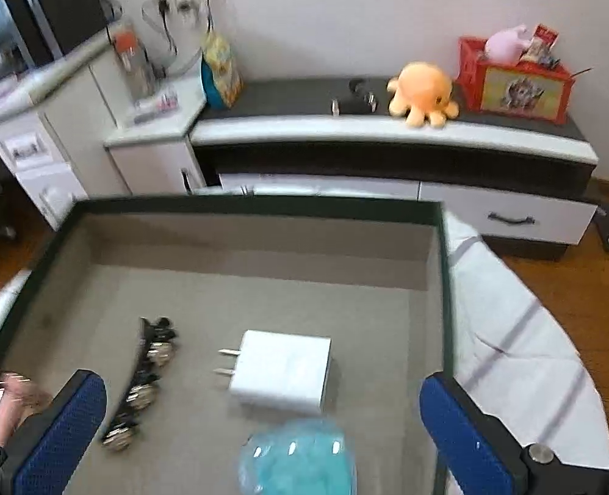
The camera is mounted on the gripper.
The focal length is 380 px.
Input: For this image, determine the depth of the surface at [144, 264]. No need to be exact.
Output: Estimated at 28 centimeters.
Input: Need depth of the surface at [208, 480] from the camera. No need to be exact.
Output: Estimated at 17 centimeters.
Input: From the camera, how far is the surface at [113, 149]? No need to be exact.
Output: 105 centimeters or so.
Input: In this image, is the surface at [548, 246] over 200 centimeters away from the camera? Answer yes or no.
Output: no
